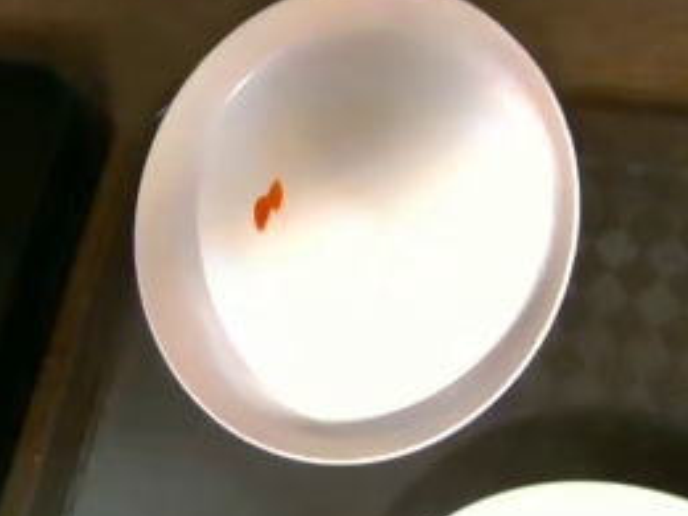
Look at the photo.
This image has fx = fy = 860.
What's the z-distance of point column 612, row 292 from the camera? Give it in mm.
321 mm

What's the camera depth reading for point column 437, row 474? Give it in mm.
329 mm

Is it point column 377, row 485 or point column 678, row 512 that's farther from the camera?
point column 377, row 485

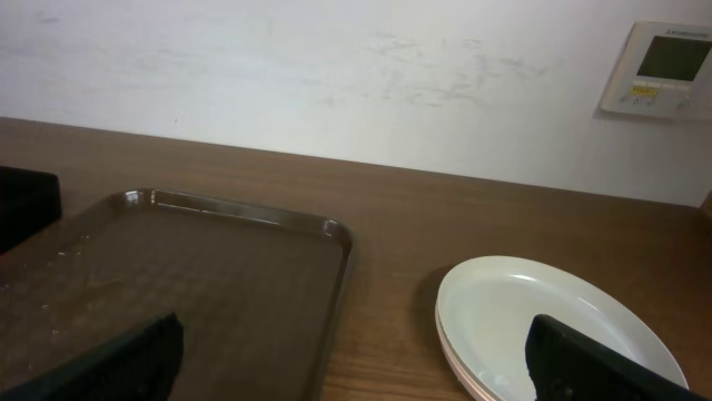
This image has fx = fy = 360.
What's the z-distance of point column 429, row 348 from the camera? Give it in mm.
305 mm

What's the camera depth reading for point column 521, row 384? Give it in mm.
276 mm

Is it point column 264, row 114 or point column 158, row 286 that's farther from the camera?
point column 264, row 114

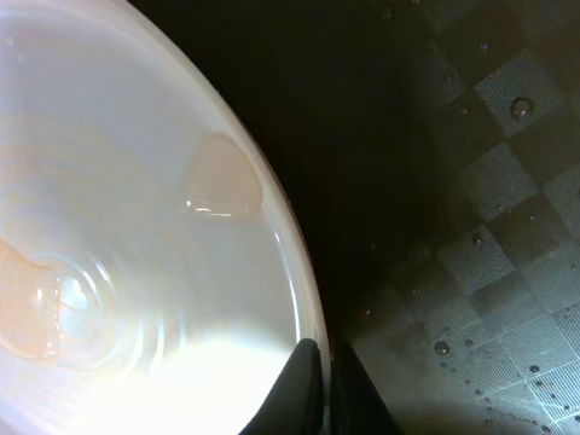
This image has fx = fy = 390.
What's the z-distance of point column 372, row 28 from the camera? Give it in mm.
82 mm

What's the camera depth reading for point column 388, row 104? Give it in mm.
85 mm

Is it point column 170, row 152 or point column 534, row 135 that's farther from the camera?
point column 170, row 152

